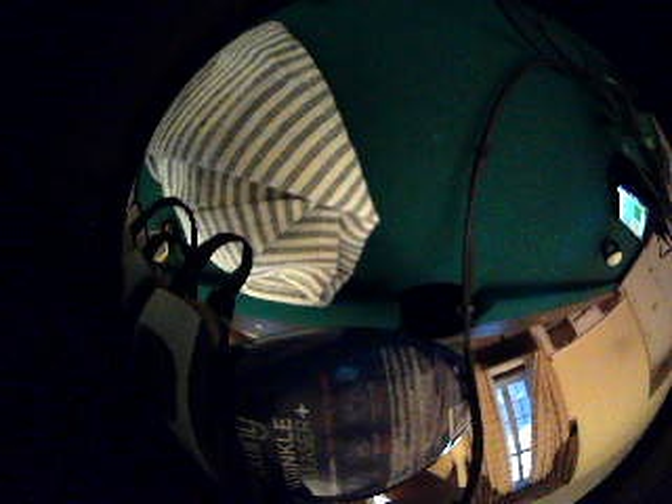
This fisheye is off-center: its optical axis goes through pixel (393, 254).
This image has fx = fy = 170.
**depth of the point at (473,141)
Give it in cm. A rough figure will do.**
9 cm.

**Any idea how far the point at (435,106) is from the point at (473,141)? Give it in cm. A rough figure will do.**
3 cm.

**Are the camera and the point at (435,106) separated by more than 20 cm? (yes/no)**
No.

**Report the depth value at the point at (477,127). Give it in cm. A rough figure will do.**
8 cm.

